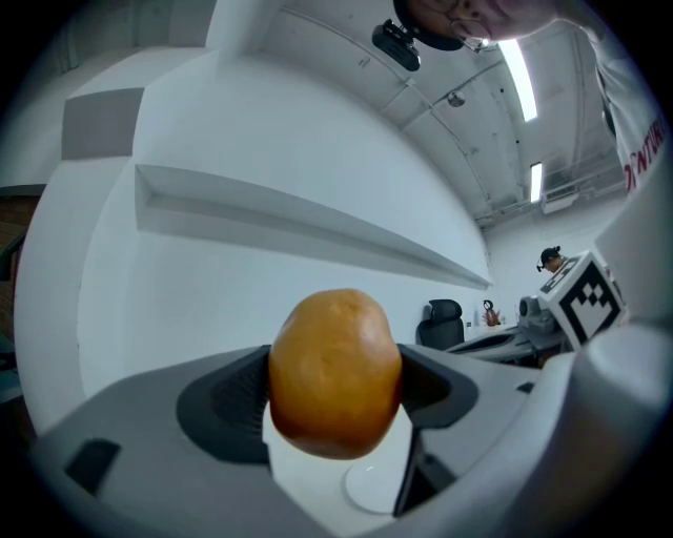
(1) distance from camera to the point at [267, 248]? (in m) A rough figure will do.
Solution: Its depth is about 0.55 metres.
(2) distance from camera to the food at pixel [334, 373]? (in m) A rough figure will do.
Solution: Its depth is about 0.07 metres.
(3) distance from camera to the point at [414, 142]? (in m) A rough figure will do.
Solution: Its depth is about 1.61 metres.
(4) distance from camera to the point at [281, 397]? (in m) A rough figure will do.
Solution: Its depth is about 0.07 metres.
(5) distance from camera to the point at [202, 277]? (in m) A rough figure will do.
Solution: Its depth is about 0.41 metres.
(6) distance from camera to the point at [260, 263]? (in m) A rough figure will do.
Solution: Its depth is about 0.52 metres.
